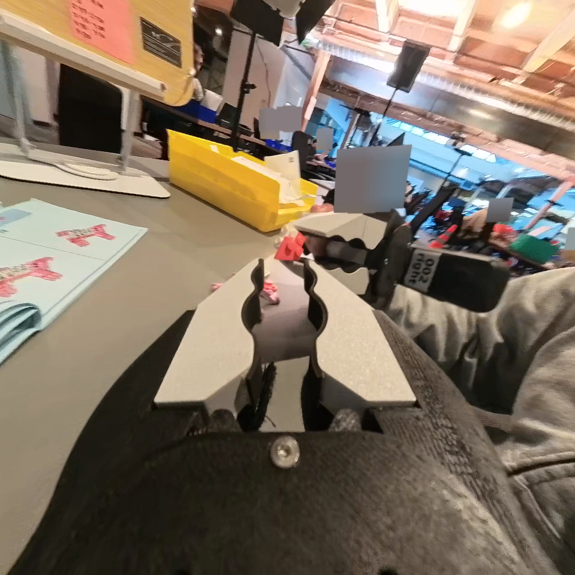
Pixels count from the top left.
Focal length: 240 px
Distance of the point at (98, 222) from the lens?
297 millimetres
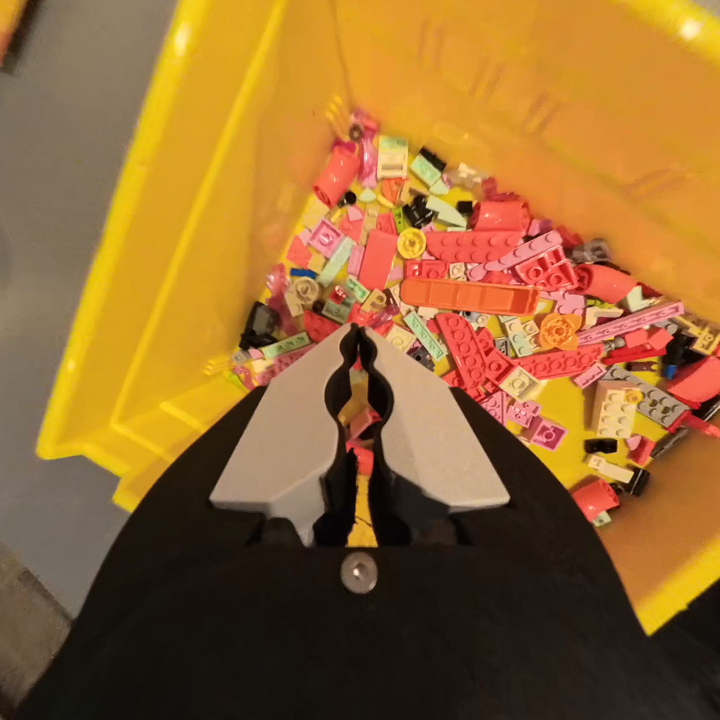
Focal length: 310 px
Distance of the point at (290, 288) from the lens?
191 millimetres
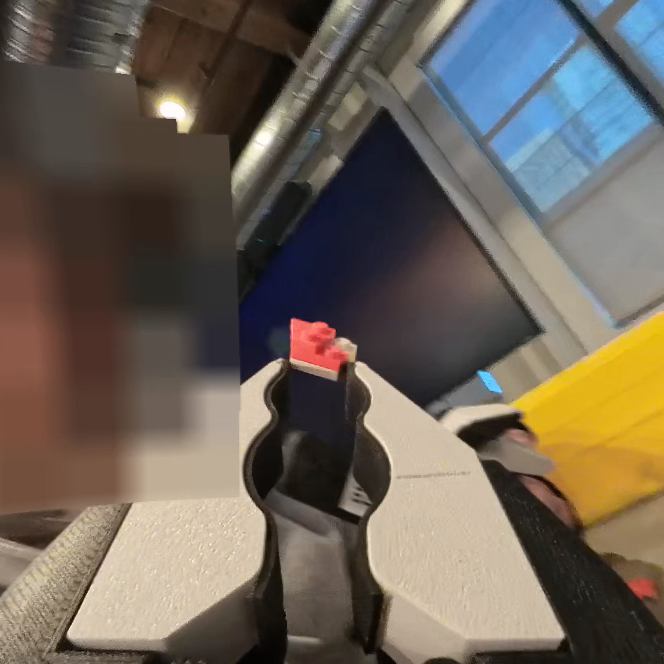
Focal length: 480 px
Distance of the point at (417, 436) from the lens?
99 millimetres
